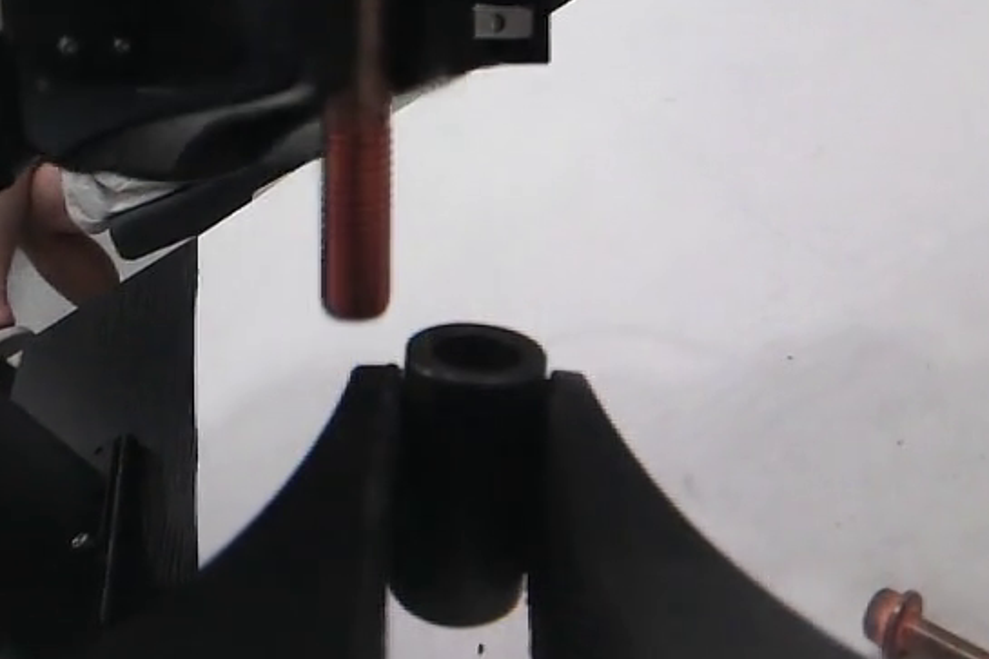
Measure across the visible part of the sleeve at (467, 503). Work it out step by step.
Real size ≈ 3.6 cm
Edges: (463, 627), (474, 324)
Apparent size = √((474 - 463)² + (627 - 324)²) = 303 px
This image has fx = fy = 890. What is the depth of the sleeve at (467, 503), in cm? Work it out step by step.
Distance from the camera = focal length · real size / apparent size = 890 · 3.6 / 303 = 10.6 cm
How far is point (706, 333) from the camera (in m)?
0.353
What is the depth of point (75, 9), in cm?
12.6
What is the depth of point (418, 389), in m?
0.107
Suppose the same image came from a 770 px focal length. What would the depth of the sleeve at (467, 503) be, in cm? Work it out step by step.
Distance from the camera = focal length · real size / apparent size = 770 · 3.6 / 303 = 9.1 cm
